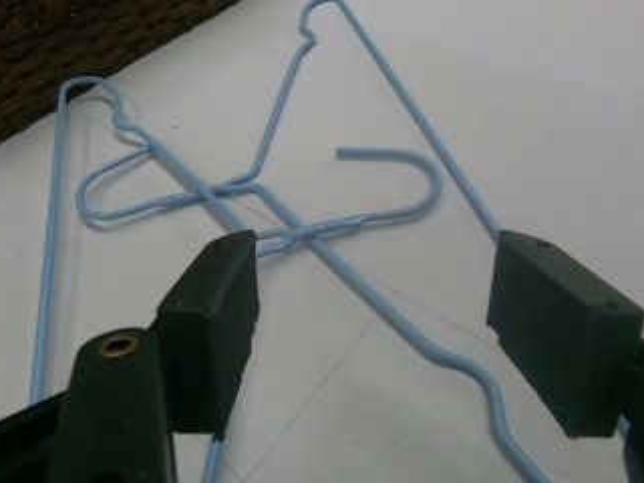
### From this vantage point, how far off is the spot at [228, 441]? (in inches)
6.3 inches

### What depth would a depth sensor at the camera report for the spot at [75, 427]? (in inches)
2.1 inches

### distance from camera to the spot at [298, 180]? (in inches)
9.3 inches

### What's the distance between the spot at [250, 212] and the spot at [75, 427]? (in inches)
7.1 inches

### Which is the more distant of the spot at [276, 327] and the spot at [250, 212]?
the spot at [250, 212]

